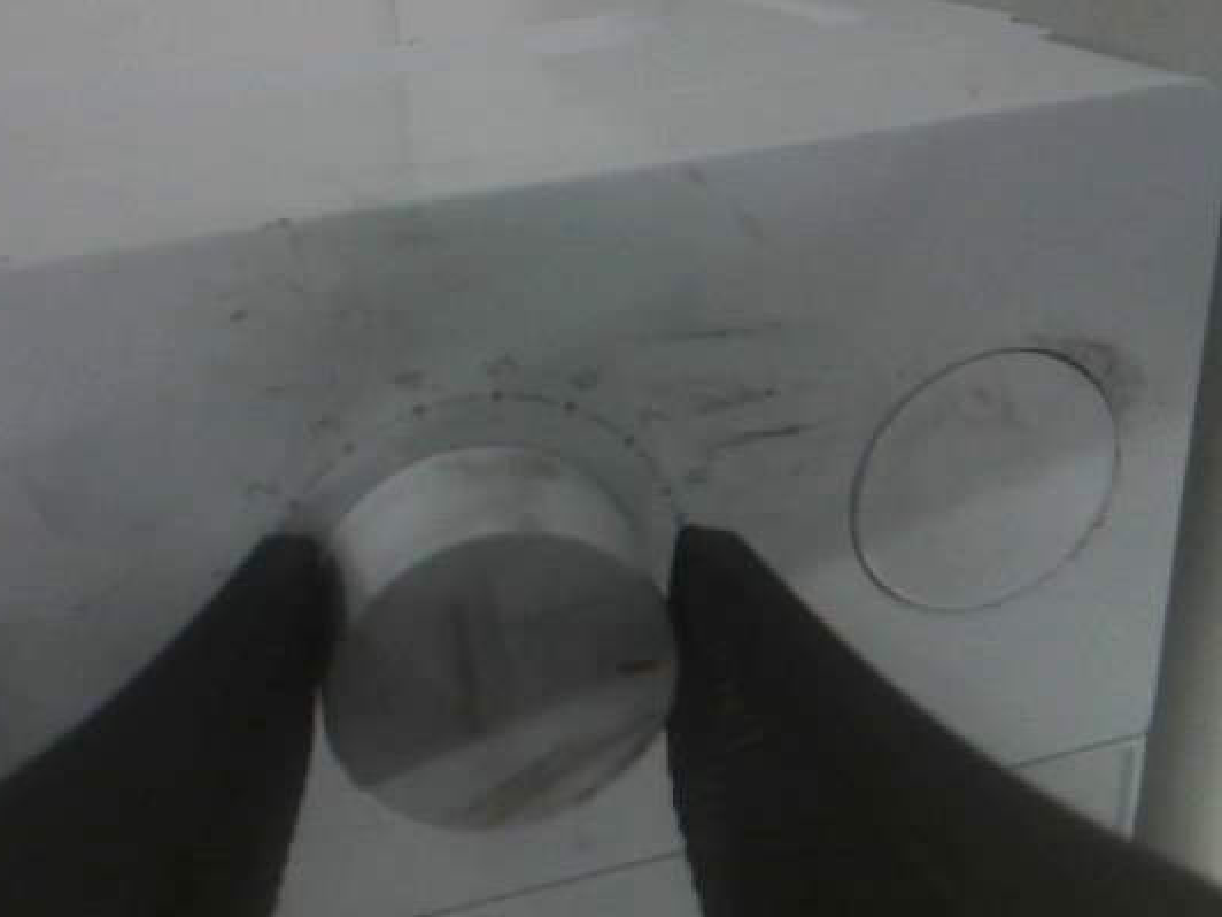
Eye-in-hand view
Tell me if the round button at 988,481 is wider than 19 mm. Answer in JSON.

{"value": true}

